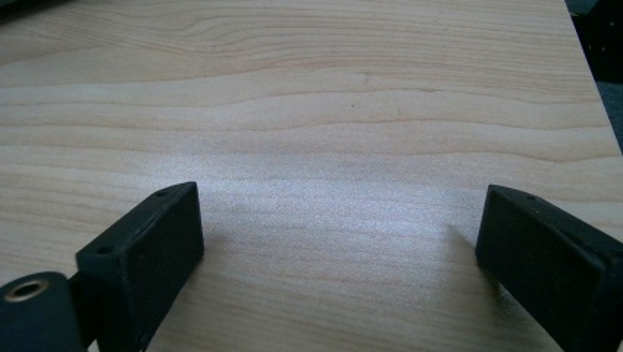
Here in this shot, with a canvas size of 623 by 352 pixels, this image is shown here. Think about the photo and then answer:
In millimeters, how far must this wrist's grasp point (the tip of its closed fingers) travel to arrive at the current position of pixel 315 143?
21

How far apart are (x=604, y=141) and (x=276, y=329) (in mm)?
136

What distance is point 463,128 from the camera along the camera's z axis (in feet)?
0.400

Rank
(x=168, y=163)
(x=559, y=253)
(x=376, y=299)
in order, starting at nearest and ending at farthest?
(x=559, y=253), (x=376, y=299), (x=168, y=163)

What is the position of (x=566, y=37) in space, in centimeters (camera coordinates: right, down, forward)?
(11.8, -6.4, 14.6)

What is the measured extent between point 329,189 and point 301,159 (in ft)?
0.051

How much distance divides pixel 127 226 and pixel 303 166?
6.3 centimetres

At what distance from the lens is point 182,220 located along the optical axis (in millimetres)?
74

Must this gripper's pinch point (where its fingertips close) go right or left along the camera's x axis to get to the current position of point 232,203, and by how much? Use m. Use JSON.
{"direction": "left", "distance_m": 0.035}

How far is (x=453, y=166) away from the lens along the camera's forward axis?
4.50 inches

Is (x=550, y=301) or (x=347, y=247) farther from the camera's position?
(x=347, y=247)

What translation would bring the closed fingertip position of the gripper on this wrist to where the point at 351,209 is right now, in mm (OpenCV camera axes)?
(5, 5, -6)

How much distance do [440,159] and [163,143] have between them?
10.2 centimetres

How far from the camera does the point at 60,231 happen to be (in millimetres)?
102

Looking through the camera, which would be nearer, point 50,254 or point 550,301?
point 550,301

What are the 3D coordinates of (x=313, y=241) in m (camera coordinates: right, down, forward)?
(0.001, 0.021, 0.101)

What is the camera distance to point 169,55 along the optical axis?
0.459 feet

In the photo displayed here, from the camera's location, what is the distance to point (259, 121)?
12.3 cm

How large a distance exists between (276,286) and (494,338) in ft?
0.207

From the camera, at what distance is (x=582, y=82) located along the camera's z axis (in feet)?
0.437

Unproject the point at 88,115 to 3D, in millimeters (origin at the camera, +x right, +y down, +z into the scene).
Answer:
(-87, -24, 124)

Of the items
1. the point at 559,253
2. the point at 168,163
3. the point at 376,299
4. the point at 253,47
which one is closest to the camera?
the point at 559,253

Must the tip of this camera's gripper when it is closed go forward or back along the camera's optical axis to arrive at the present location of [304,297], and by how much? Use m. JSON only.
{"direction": "back", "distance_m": 0.019}

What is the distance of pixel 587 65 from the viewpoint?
13.8 cm

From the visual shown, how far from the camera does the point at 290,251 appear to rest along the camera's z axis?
10.0 centimetres

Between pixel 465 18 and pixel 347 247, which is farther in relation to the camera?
pixel 465 18

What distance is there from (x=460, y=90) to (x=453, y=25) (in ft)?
0.133
